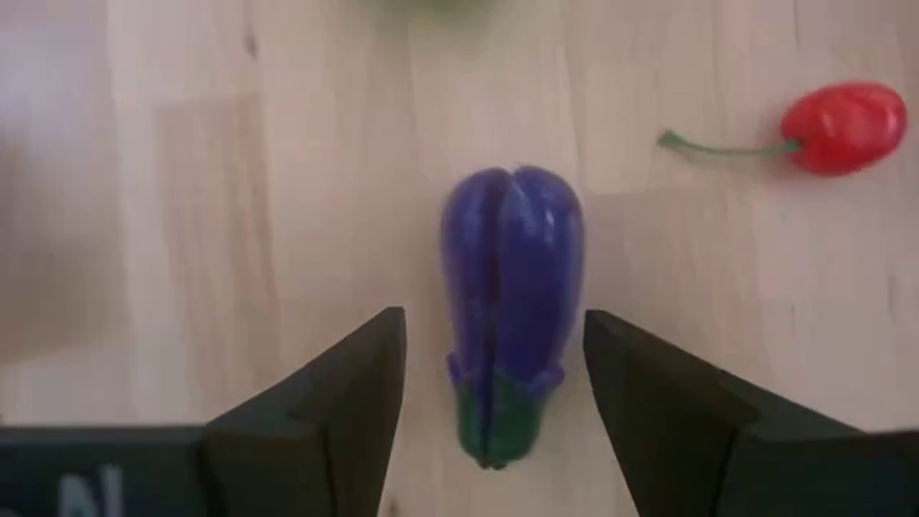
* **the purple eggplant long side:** 7 cm
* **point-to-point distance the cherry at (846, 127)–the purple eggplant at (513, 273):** 9 cm
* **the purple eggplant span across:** 3 cm
